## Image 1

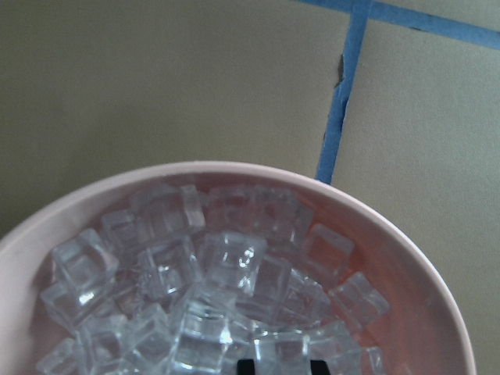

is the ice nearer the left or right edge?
right

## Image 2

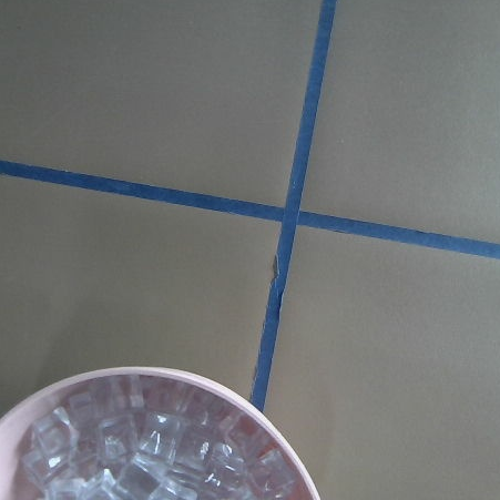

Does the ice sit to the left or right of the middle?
left

